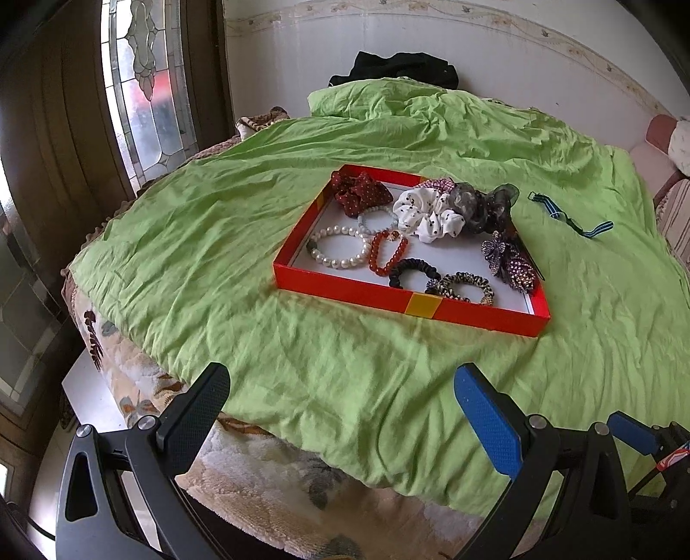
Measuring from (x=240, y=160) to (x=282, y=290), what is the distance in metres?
0.408

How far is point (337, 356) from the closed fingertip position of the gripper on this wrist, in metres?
0.061

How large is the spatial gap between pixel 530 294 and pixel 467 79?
87.3cm

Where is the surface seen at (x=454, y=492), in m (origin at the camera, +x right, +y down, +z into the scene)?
(0.077, 0.142, 0.131)

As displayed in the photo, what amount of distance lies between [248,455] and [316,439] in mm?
48

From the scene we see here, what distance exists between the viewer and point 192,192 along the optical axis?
14.06 inches

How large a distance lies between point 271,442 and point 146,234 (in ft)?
1.026

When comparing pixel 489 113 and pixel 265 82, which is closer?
pixel 489 113

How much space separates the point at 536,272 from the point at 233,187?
16.32 inches

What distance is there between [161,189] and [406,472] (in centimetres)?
56.1

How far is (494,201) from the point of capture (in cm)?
27.3

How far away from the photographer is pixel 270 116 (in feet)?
2.341

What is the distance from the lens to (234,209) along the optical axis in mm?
330

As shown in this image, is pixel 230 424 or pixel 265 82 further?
pixel 265 82

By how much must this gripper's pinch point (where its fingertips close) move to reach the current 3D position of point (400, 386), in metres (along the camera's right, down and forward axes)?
(0.040, 0.033, 0.040)

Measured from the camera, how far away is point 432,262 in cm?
27.1

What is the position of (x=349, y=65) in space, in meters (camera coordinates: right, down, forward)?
(0.024, -0.849, 0.748)

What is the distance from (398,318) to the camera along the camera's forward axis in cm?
22.0

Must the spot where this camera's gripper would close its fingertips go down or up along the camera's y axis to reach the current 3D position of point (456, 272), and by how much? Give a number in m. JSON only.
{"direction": "up", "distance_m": 0.051}

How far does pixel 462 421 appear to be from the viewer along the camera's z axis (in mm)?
158

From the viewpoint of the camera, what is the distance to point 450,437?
0.500ft

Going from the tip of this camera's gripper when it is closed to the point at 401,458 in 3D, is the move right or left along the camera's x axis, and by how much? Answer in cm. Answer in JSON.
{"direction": "right", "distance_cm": 3.9}

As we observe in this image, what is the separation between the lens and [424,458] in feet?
0.476

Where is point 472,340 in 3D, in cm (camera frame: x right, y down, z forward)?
(10.8, 4.4, 20.2)

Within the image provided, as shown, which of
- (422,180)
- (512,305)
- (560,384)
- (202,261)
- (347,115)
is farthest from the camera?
(347,115)

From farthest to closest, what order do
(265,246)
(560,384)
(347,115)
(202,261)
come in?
(347,115) > (265,246) > (202,261) > (560,384)
